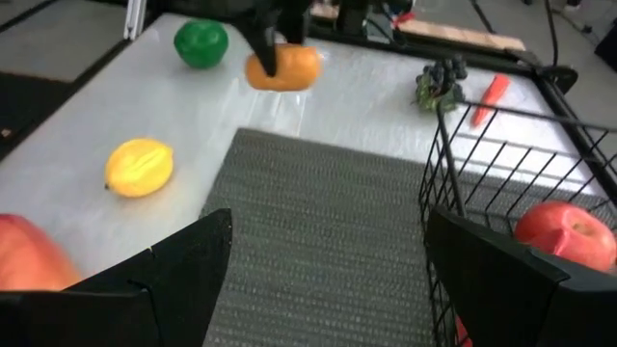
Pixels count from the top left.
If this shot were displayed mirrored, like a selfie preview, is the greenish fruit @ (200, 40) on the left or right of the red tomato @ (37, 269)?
Left
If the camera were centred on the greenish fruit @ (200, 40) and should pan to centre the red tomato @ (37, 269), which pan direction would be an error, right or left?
Right
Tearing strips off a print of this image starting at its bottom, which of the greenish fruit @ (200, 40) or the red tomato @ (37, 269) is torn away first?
The red tomato
